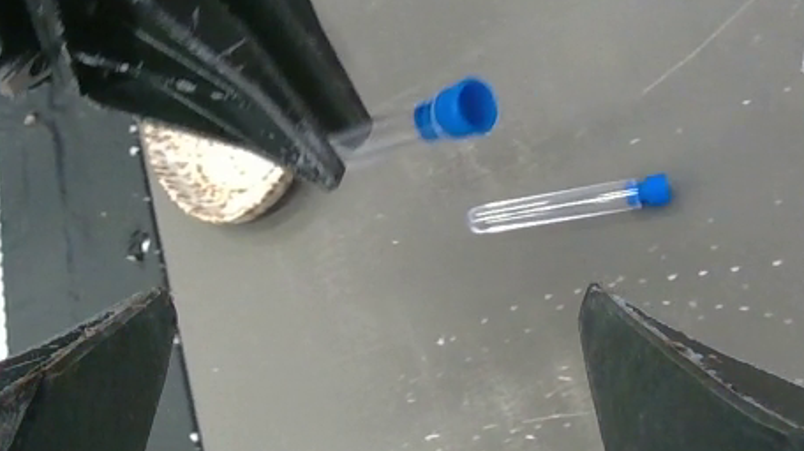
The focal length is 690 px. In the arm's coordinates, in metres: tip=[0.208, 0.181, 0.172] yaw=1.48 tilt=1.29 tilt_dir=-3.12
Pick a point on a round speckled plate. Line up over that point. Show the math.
Round speckled plate: pixel (223, 184)
Going straight down, the gripper lands at: (527, 403)
Offset right in the picture ≈ -0.161 m
Offset up in the picture ≈ 0.129 m
Picture right, in the arm's axes = (cos(yaw), sin(yaw)) = (cos(1.48), sin(1.48)) = (0.091, 0.996)
Picture up, in the arm's axes = (-sin(yaw), cos(yaw)) = (-0.996, 0.091)
Move = offset right × picture right + offset up × picture up = -0.161 × (0.091, 0.996) + 0.129 × (-0.996, 0.091) = (-0.143, -0.149) m
Goal = tip + move = (0.208, 0.181) + (-0.143, -0.149) = (0.065, 0.032) m
Distance to move = √((-0.143)² + (-0.149)²) = 0.207 m
Lined up to begin with (within 0.02 m)? 0.207 ≥ 0.02, so no
